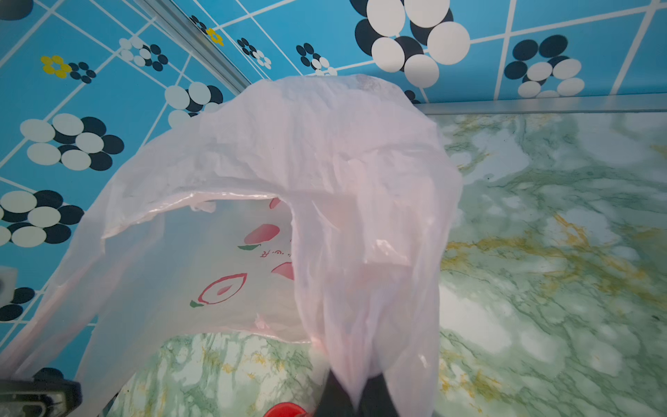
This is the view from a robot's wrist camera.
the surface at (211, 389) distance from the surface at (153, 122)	50.3 cm
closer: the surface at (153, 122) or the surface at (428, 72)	the surface at (428, 72)
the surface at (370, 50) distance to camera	36.9 cm
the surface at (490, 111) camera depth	32.1 cm
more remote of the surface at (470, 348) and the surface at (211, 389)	the surface at (211, 389)
